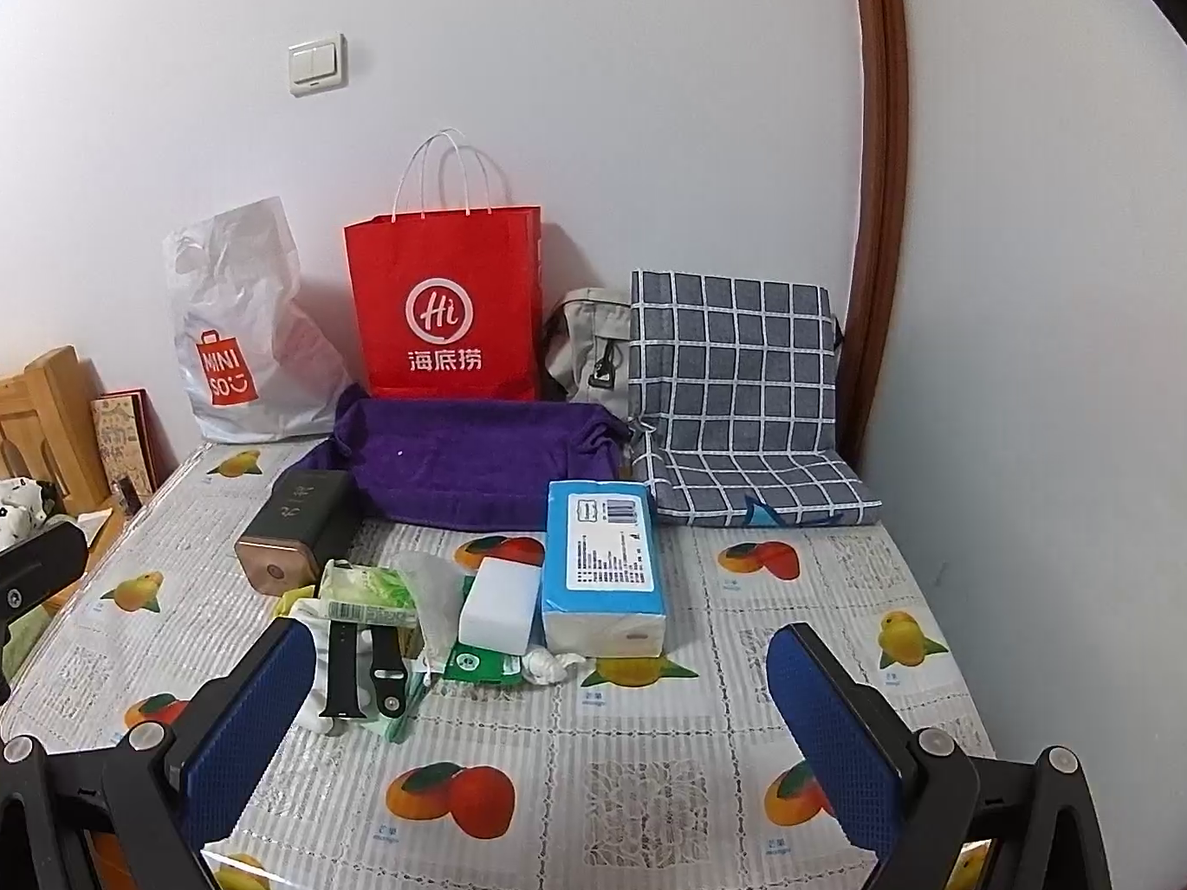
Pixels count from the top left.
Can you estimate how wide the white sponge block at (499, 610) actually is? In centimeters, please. Just about 5.2 cm.
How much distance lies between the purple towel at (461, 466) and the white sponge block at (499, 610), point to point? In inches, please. About 10.6 in.
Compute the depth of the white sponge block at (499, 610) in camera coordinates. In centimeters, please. About 37.8 cm.
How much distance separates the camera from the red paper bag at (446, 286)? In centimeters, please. The camera is 61.2 cm from the red paper bag at (446, 286).
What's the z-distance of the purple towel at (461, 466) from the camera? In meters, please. 0.618 m, roughly.
